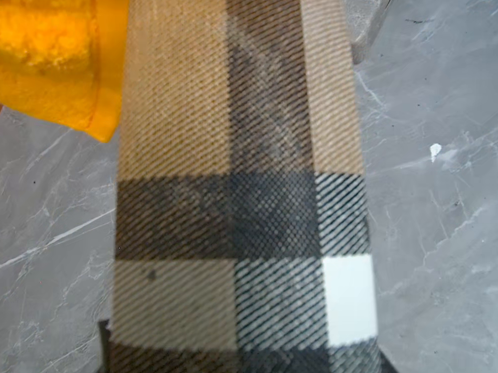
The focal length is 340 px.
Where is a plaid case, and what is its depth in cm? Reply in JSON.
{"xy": [236, 131], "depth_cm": 7.0}
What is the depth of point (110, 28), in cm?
9.7
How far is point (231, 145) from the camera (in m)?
0.069
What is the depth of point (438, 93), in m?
0.264
